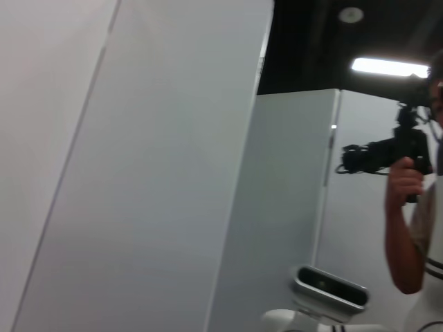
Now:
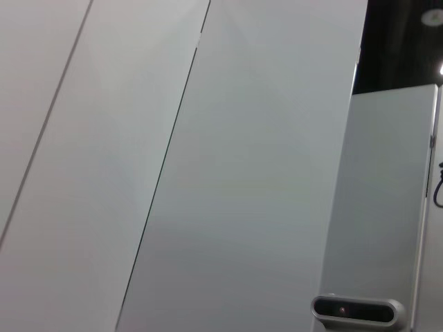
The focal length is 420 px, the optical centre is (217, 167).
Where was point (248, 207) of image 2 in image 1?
[151, 209]
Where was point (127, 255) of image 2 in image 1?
[25, 259]
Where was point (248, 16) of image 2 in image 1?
[157, 18]
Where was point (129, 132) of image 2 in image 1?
[25, 136]
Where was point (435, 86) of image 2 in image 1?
[335, 90]
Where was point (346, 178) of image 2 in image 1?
[254, 173]
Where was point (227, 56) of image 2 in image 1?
[134, 57]
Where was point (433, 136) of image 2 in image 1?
[332, 137]
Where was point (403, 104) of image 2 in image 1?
[308, 105]
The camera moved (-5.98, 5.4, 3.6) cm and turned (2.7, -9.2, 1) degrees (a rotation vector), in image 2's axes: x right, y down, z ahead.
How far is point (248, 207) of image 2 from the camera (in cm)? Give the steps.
In image 1: (151, 209)
Lens distortion: small
Corrected for the turn = (151, 209) rotated by (-2.7, 9.2, -1) degrees = (220, 229)
Shift in x = 220 - 248 = -28 px
Pixels from centre = 220 - 217 = 3 px
Depth = (focal length · move right - pixels from centre · move ahead) / shift = (420 · (-5.98) - 3 · 3.6) / (-28) = (-2511.6 - 10.8) / (-28) = -2522.4 / (-28) = 90.1 cm
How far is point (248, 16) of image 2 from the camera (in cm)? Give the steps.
In image 1: (157, 18)
Lens distortion: small
Corrected for the turn = (157, 18) rotated by (-2.7, 9.2, -1) degrees = (223, 42)
Shift in y = 42 - 16 = 26 px
Pixels from centre = 42 - 167 = -125 px
Depth = (focal length · move down - pixels from centre · move ahead) / shift = (420 · 5.4 - (-125) · 3.6) / 26 = (2268 - (-450)) / 26 = 2718 / 26 = 104.5 cm
